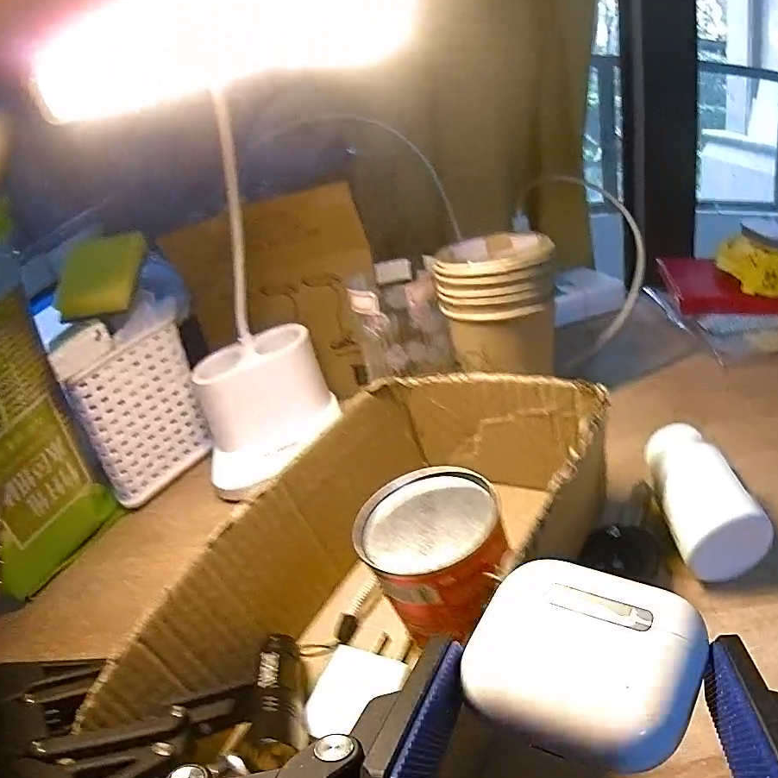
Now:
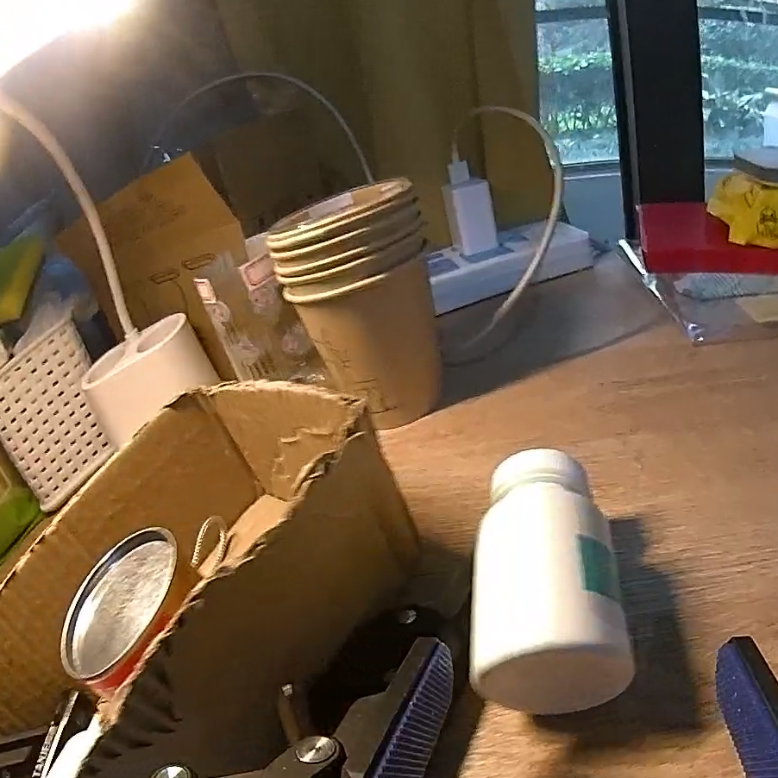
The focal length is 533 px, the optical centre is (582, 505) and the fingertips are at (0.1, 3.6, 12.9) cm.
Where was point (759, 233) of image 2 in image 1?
[764, 286]
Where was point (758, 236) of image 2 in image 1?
[763, 289]
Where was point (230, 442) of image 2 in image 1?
[412, 427]
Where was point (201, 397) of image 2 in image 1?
[397, 387]
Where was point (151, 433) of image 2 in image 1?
[356, 414]
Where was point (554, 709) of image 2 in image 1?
[730, 572]
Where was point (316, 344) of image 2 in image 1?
[466, 355]
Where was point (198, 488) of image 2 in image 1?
[385, 462]
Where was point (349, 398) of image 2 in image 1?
[584, 383]
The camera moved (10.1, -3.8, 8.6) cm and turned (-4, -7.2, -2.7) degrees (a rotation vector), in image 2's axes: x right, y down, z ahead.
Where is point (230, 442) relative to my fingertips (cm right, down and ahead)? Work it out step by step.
Match in image 1: (412, 427)
Lens distortion: too large to triangulate
Depth: about 20.2 cm
Right of the camera: about -15.9 cm
Down from the camera: about -2.9 cm
Offset = (right, down, depth) - fingertips = (-15.9, -2.9, 20.2) - (0.1, 3.6, 12.9) = (-16.0, -6.5, 7.3) cm
Is that point where the fingertips would close? no
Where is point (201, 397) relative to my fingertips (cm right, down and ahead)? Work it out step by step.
Match in image 1: (397, 387)
Lens distortion: too large to triangulate
Depth: about 18.4 cm
Right of the camera: about -16.5 cm
Down from the camera: about -4.7 cm
Offset = (right, down, depth) - fingertips = (-16.5, -4.7, 18.4) - (0.1, 3.6, 12.9) = (-16.6, -8.3, 5.5) cm
Is that point where the fingertips would close? no
